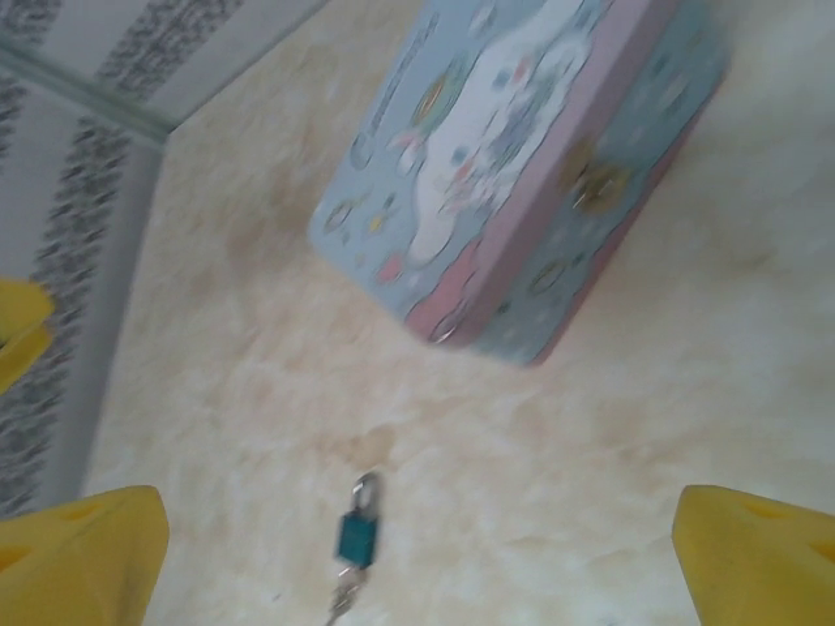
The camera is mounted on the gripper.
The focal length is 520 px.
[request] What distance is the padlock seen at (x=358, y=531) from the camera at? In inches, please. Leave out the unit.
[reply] 11.5
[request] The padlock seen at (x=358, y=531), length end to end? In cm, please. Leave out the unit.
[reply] 5.0
